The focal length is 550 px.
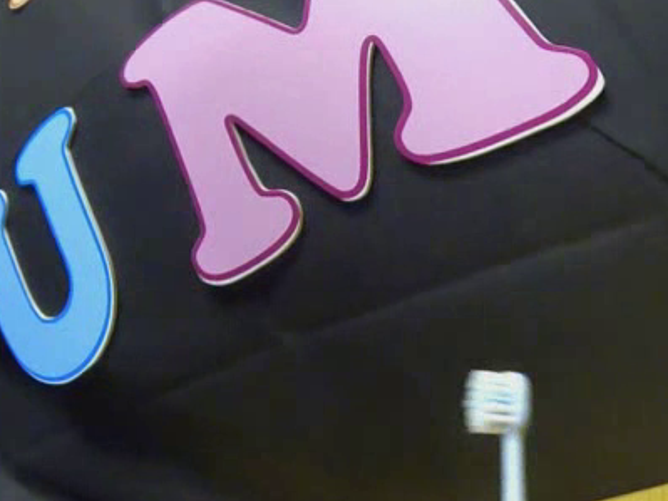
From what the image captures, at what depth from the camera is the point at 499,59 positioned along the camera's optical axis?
1.113 ft

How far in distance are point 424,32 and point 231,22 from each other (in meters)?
0.18

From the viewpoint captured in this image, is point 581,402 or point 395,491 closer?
point 581,402

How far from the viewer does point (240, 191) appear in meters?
0.44

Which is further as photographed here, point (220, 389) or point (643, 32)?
point (220, 389)

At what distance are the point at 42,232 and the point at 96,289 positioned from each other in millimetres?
125

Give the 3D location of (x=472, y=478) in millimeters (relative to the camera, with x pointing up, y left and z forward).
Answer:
(-217, -114, 404)

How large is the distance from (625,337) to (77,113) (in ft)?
1.91

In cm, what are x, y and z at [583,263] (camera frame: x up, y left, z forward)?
(-0.5, -16.5, 33.2)

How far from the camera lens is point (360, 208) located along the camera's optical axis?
1.307 ft

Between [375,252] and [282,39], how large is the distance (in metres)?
0.22

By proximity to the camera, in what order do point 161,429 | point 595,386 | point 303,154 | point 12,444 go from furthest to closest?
point 12,444
point 161,429
point 303,154
point 595,386

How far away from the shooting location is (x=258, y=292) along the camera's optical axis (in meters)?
0.45

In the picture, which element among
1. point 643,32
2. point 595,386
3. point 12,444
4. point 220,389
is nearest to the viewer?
point 643,32

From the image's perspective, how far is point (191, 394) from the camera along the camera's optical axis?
515 millimetres

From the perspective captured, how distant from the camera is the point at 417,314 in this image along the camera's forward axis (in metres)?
0.39

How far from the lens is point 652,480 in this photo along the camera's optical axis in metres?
0.33

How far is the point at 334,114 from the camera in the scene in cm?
39.6

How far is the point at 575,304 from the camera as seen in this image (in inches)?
13.33

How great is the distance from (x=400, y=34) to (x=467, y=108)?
86mm

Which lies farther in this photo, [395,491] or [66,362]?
[66,362]

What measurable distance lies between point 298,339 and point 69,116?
0.39 m

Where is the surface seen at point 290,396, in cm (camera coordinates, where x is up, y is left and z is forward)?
(-14.4, 4.2, 46.3)
